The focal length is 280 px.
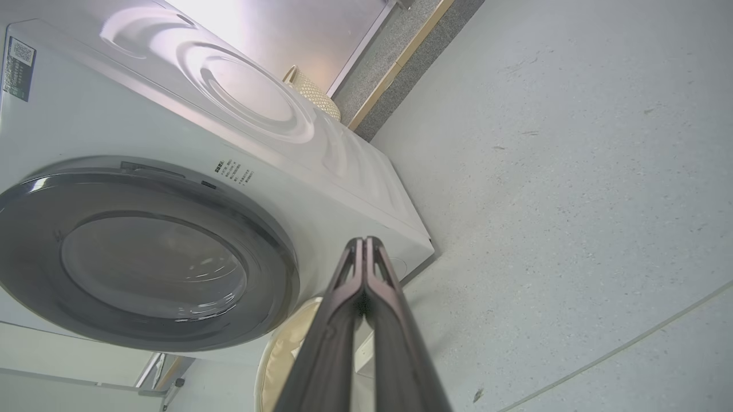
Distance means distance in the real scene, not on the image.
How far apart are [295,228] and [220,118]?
0.22 m

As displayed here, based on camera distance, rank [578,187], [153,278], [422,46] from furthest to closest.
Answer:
1. [422,46]
2. [153,278]
3. [578,187]

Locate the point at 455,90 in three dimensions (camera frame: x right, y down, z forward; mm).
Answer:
(288, -362, 866)

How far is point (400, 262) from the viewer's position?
0.63 meters

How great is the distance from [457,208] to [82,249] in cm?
74.6

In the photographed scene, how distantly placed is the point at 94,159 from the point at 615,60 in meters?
0.89

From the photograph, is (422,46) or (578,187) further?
(422,46)

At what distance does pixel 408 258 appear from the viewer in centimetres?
62.8

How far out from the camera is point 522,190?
557 mm

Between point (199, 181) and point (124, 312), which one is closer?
point (199, 181)

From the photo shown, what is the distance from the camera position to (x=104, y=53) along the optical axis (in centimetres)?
33.2

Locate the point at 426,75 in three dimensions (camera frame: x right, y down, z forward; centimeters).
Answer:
(23.7, -49.1, 104.1)

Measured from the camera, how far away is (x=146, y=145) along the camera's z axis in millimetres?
373

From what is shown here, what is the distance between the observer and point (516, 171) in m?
0.59

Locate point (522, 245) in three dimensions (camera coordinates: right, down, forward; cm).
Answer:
(29.3, 7.2, 51.0)

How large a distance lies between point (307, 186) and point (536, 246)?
412 millimetres

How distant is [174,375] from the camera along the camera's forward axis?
1.90 m

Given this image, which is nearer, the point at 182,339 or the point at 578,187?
the point at 578,187

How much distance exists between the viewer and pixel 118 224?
0.46m

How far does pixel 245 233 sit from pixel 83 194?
219mm

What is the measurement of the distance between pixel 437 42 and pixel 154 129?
95.4 cm

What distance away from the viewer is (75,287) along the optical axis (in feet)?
1.67

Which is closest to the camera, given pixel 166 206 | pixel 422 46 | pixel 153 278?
pixel 166 206
